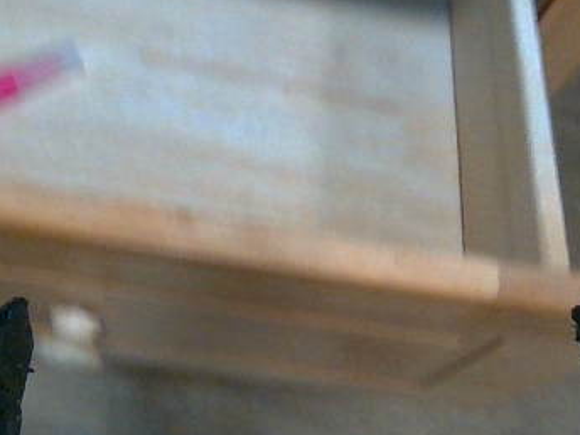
In the actual world, the point at (540, 285) is how far from the point at (63, 206)? Use a full sentence.
The direct distance between the point at (540, 285) and the point at (63, 206) works out to 13.8 cm.
Estimate depth: the point at (461, 236). Use a full sentence.
From the viewpoint of this photo, the point at (461, 236) is 32.5 cm away.
Is the gap between the camera and the point at (147, 76) smaller than 40 cm? Answer yes or no.
yes
Compute the norm of the vector from the point at (113, 280) to the point at (147, 76). Use a full sentence.
The actual distance between the point at (113, 280) and the point at (147, 76) is close to 15.1 cm.
What's the range from the camera to the point at (279, 233)? Use a full sentence.
The estimated depth of the point at (279, 233) from the camera is 19.2 cm.
40 cm — is the point at (430, 373) closer than that to the camera? Answer yes or no.
yes
Looking at this photo, what's the depth of the point at (113, 280)? Use a full sentence.
Measured from the camera, the point at (113, 280) is 20.8 cm away.
